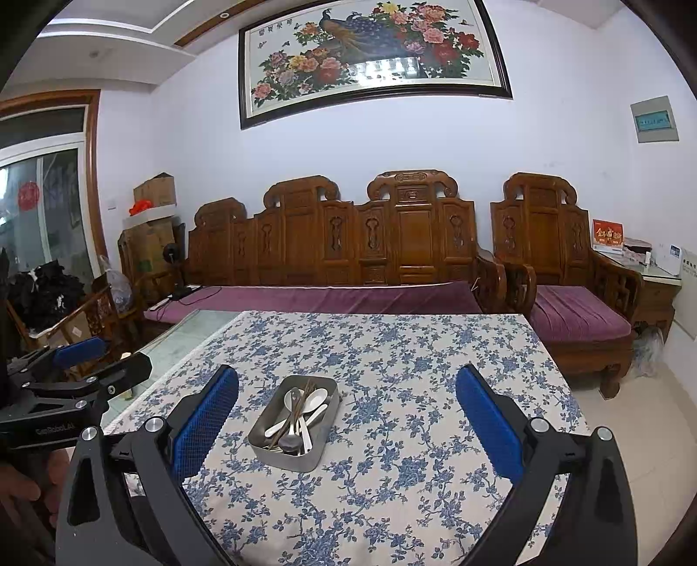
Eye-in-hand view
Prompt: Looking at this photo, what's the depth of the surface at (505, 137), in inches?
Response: 45.7 inches

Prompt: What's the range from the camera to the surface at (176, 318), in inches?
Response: 52.9 inches

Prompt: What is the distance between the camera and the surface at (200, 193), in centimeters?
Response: 182.9 centimeters

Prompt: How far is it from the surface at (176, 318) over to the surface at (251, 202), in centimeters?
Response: 94.0 centimeters

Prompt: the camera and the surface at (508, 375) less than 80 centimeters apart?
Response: yes

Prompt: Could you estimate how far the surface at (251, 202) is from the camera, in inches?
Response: 68.4 inches

